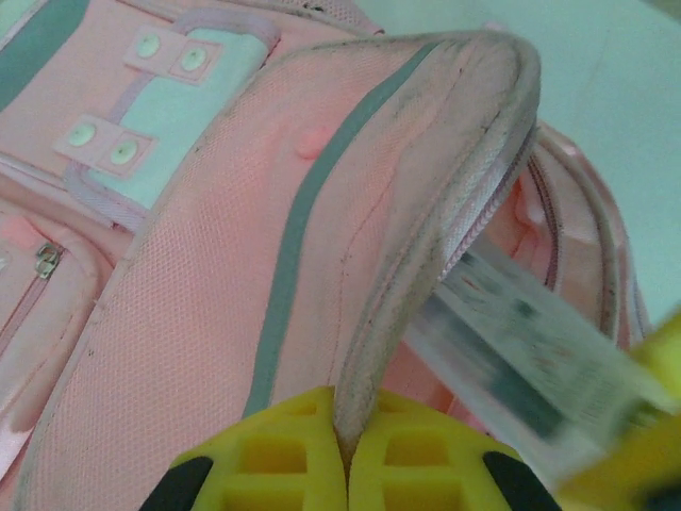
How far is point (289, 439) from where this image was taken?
0.07 meters

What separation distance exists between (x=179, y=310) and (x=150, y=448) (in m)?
0.05

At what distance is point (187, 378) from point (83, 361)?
0.04m

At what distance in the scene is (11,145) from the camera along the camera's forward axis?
250 mm

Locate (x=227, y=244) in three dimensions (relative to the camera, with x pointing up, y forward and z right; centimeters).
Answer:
(0.4, 16.3, -4.4)

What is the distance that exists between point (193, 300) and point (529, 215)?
0.435 feet

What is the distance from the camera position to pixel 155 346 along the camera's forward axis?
152 millimetres

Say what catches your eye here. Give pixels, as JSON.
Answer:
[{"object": "clear box", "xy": [521, 335]}]

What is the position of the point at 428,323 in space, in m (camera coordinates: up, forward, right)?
(-0.019, 0.116, 0.024)

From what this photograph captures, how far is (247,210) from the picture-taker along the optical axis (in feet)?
0.55

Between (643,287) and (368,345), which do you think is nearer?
(368,345)

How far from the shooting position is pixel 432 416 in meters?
0.07

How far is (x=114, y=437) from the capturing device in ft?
0.47

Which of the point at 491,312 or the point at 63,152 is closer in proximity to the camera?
the point at 491,312

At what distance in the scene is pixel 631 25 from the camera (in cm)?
36.5

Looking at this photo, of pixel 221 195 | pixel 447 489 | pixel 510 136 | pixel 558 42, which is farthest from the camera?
pixel 558 42

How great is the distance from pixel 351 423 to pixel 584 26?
42.3 cm

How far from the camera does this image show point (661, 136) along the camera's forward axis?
328 millimetres
